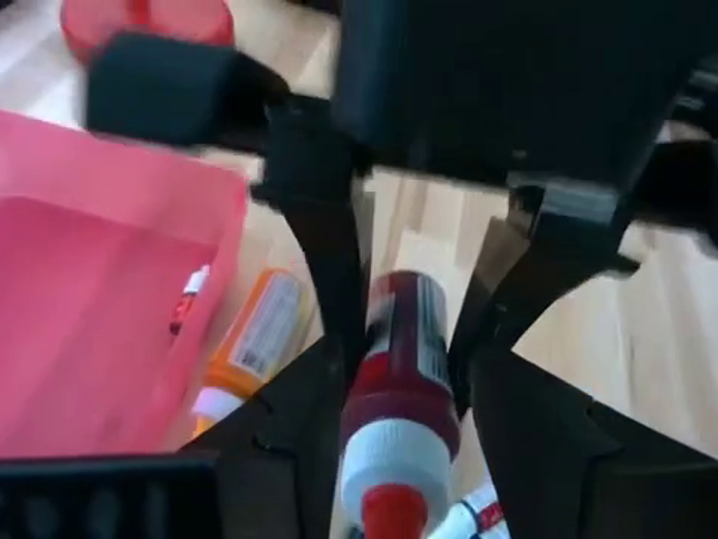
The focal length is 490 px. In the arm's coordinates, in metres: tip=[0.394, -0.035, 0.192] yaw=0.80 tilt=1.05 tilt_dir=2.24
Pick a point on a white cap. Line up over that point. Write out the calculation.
White cap: pixel (397, 454)
Where the gripper would land: (395, 390)
Error right in the image ≈ -0.002 m
Error up in the image ≈ -0.017 m
Image right, in the arm's axes = (cos(yaw), sin(yaw)) = (cos(0.80), sin(0.80)) = (0.697, 0.717)
Image up, in the arm's axes = (-sin(yaw), cos(yaw)) = (-0.717, 0.697)
Move = error right × image right + error up × image up = -0.002 × (0.697, 0.717) + (-0.017) × (-0.717, 0.697) = (0.011, -0.013) m
New position = tip + move = (0.394, -0.035) + (0.011, -0.013) = (0.405, -0.048) m
Length of the move = √(0.011² + (-0.013)²) = 0.017 m
Lined up before moving (within 0.02 m)? 0.017 < 0.02, so yes
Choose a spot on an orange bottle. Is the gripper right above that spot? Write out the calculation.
Orange bottle: pixel (261, 342)
Where the gripper would land: (395, 390)
Error right in the image ≈ -0.039 m
Error up in the image ≈ 0.086 m
Image right, in the arm's axes = (cos(yaw), sin(yaw)) = (cos(0.80), sin(0.80)) = (0.697, 0.717)
Image up, in the arm's axes = (-sin(yaw), cos(yaw)) = (-0.717, 0.697)
Move = error right × image right + error up × image up = -0.039 × (0.697, 0.717) + 0.086 × (-0.717, 0.697) = (-0.089, 0.032) m
New position = tip + move = (0.394, -0.035) + (-0.089, 0.032) = (0.305, -0.003) m
Length of the move = √((-0.089)² + 0.032²) = 0.095 m
Lined up (within 0.02 m)? 0.095 ≥ 0.02, so no
